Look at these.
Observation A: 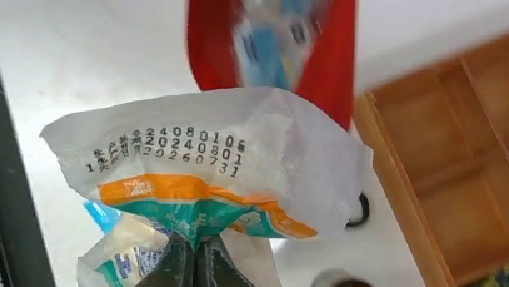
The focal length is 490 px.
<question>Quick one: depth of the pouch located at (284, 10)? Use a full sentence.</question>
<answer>The depth of the pouch located at (284, 10) is 262 mm.</answer>
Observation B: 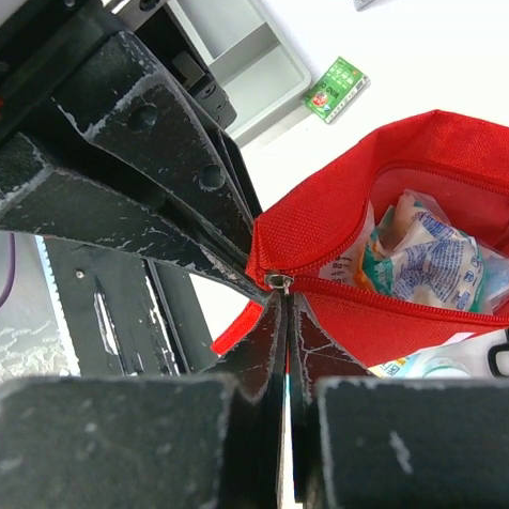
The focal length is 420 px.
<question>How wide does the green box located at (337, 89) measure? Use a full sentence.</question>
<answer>The true width of the green box located at (337, 89) is 38 mm.</answer>
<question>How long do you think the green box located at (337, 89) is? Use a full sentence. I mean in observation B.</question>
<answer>Lengthwise, the green box located at (337, 89) comes in at around 59 mm.</answer>
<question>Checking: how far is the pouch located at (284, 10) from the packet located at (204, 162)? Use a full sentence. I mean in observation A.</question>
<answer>Measured point to point, the pouch located at (284, 10) and the packet located at (204, 162) are 170 mm apart.</answer>
